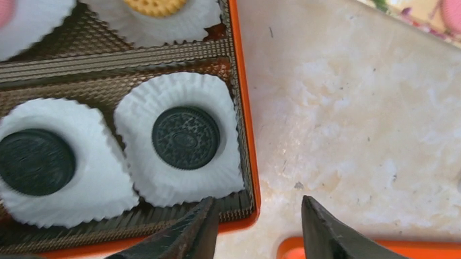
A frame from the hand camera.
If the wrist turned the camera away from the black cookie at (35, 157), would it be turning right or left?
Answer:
Right.
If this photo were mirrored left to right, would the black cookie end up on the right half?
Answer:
Yes.
